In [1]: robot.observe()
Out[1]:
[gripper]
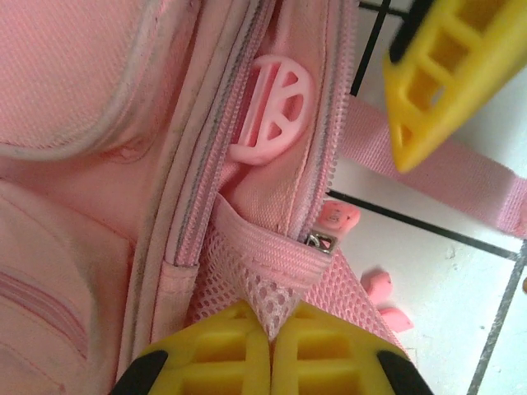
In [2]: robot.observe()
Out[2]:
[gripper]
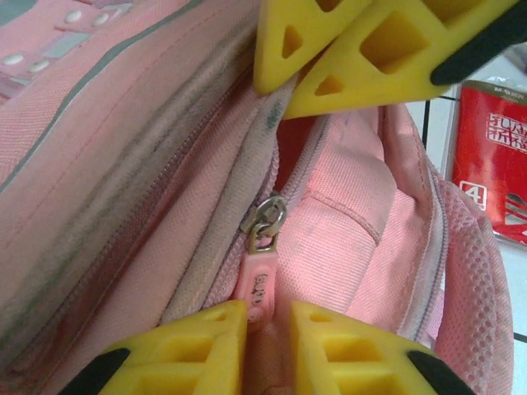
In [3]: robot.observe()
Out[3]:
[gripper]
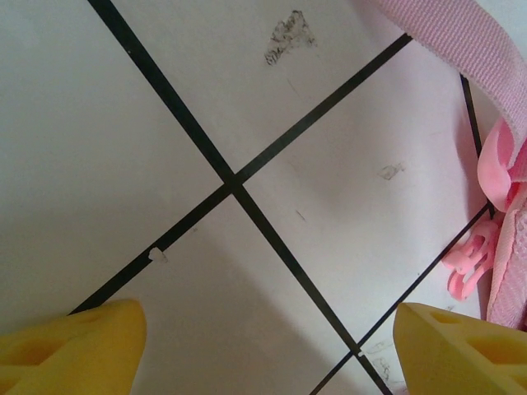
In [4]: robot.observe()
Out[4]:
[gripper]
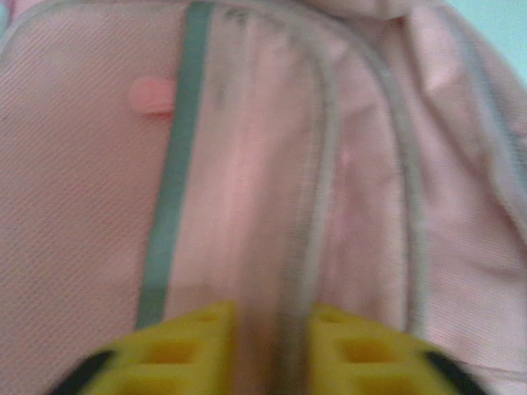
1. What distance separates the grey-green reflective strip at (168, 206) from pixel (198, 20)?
6.5cm.
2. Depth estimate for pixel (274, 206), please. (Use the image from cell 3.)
10.3cm.
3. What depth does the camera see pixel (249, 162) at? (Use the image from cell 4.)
10.1cm.
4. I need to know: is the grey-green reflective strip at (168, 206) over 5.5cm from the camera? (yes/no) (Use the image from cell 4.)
Yes.
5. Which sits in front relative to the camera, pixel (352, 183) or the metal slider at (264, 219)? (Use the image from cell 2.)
The metal slider at (264, 219).
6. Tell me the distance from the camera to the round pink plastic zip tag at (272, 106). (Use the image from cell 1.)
8.9cm.
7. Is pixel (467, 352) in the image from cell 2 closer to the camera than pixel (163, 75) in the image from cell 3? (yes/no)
No.
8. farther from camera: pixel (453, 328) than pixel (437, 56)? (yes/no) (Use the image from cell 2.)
Yes.
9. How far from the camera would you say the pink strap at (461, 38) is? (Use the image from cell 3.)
9.9cm.
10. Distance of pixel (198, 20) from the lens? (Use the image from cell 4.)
11.1cm.
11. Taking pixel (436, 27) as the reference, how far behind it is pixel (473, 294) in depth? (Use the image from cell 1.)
7.0cm.
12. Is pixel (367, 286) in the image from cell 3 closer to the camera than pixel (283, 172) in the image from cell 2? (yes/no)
No.
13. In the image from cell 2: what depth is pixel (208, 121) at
9.2cm.
